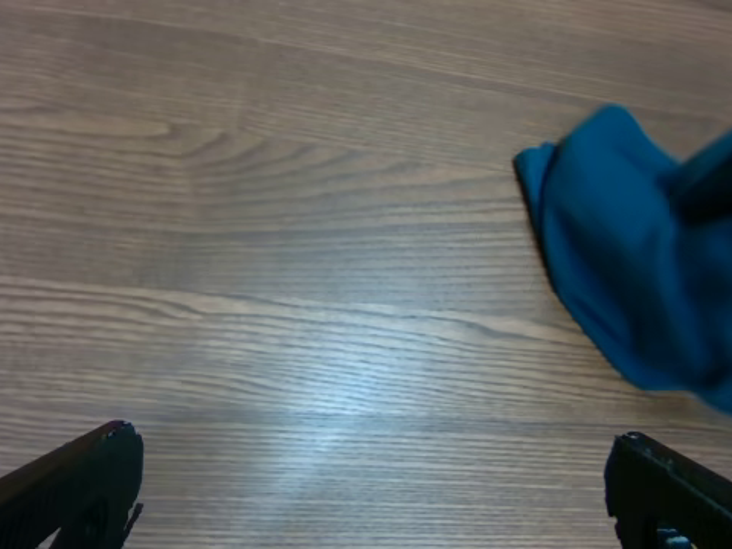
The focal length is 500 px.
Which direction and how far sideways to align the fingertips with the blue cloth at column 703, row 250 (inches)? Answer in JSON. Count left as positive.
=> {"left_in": -8.6}
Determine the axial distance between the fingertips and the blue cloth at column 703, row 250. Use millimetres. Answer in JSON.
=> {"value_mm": 233}
